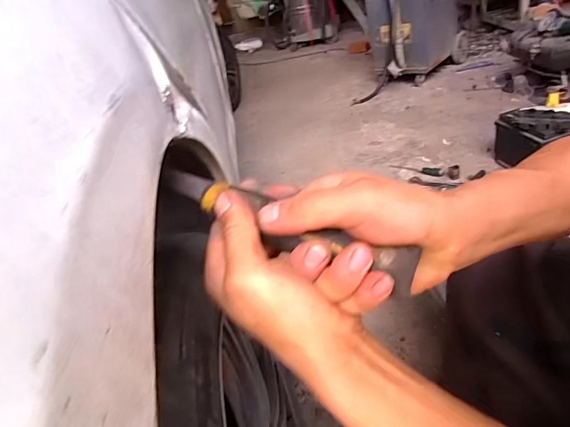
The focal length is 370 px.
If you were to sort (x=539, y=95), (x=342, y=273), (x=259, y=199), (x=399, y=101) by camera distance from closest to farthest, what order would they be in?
(x=342, y=273) → (x=259, y=199) → (x=539, y=95) → (x=399, y=101)

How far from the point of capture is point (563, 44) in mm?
1543

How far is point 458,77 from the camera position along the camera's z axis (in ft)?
8.229

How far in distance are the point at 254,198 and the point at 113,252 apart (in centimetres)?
12.7

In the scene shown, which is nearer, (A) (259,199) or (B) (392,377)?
(B) (392,377)

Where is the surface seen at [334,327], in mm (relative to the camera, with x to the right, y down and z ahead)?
(28, 63, 202)

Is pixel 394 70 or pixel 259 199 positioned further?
pixel 394 70

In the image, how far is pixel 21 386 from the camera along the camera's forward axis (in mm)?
80

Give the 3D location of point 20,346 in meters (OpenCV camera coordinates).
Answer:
(-0.055, 0.028, 0.084)

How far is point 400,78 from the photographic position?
252.5cm

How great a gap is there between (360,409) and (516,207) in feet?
0.533

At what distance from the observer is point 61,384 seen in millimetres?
89

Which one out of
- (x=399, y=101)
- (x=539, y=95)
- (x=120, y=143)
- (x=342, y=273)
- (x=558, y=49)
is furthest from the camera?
(x=399, y=101)

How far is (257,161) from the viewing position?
2.057 metres

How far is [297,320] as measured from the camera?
0.629 ft

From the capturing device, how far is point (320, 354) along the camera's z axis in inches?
7.47

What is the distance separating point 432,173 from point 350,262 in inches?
55.67

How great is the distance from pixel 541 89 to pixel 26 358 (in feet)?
8.085

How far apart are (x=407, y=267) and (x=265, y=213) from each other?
88 mm

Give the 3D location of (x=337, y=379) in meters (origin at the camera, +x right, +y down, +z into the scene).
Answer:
(0.028, 0.086, 0.187)

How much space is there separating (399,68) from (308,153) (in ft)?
3.287

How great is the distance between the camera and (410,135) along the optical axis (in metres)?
1.884

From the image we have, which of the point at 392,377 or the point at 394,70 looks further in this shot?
the point at 394,70
